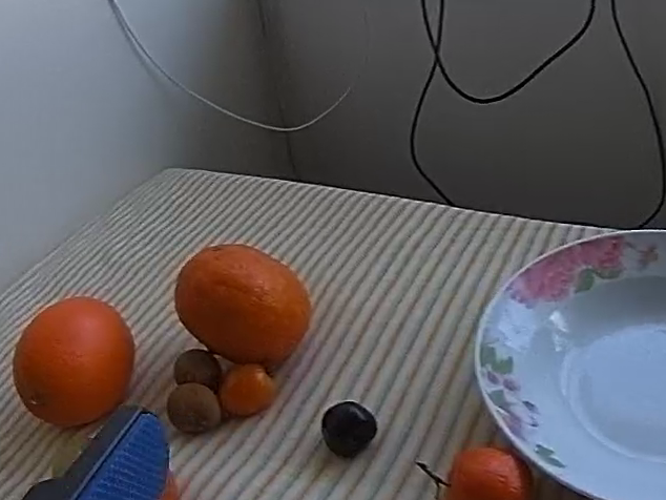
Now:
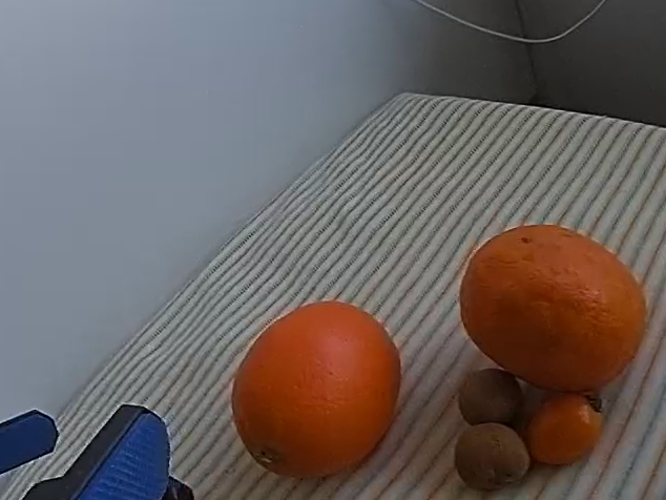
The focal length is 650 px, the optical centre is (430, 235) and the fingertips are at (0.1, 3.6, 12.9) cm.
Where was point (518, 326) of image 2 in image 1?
[206, 304]
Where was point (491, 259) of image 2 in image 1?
[192, 262]
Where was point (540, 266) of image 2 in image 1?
[222, 263]
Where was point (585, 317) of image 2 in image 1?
[251, 297]
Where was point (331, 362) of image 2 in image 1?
[80, 338]
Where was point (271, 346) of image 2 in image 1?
[37, 327]
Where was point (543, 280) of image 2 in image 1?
[222, 272]
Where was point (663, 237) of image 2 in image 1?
[342, 265]
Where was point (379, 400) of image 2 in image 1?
[115, 366]
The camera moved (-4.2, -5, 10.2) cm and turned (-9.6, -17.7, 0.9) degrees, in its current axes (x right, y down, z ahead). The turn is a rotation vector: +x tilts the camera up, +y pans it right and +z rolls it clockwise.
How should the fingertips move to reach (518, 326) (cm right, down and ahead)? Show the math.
In image 1: (206, 304)
Lens distortion: small
Corrected for the turn = (206, 304) rotated by (9.6, 17.7, -0.9) degrees = (416, 195)
Parallax in y = 195 - 326 = -131 px
Pixels from centre = 195 - 235 = -40 px
Depth = (focal length * move down - pixels from centre * move ahead) / parallax = (650 * (-5) - (-40) * 10.2) / (-131) = (-3250 - (-408)) / (-131) = -2842 / (-131) = 21.7 cm
Right of the camera = (x - centre x) * depth / focal length = (518 - 430) * 21.7 / 650 = 2.9 cm
Down from the camera = (y - centre y) * depth / focal length = (326 - 235) * 21.7 / 650 = 3.0 cm
From the fingertips = (right, down, depth) - fingertips = (2.9, 3.0, 21.7) - (0.1, 3.6, 12.9) = (2.8, -0.6, 8.8) cm
Between the fingers? no
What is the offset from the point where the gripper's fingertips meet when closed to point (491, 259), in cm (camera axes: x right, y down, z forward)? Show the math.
In image 1: (192, 262)
Lens distortion: small
Corrected for the turn = (192, 262) rotated by (9.6, 17.7, -0.9) degrees = (402, 155)
Parallax in y = 155 - 259 = -104 px
Pixels from centre = 155 - 235 = -80 px
Depth = (focal length * move down - pixels from centre * move ahead) / parallax = (650 * (-5) - (-80) * 10.2) / (-104) = (-3250 - (-816)) / (-104) = -2434 / (-104) = 23.4 cm
Right of the camera = (x - centre x) * depth / focal length = (491 - 430) * 23.4 / 650 = 2.2 cm
Down from the camera = (y - centre y) * depth / focal length = (259 - 235) * 23.4 / 650 = 0.9 cm
From the fingertips = (right, down, depth) - fingertips = (2.2, 0.9, 23.4) - (0.1, 3.6, 12.9) = (2.1, -2.7, 10.5) cm
Between the fingers? no
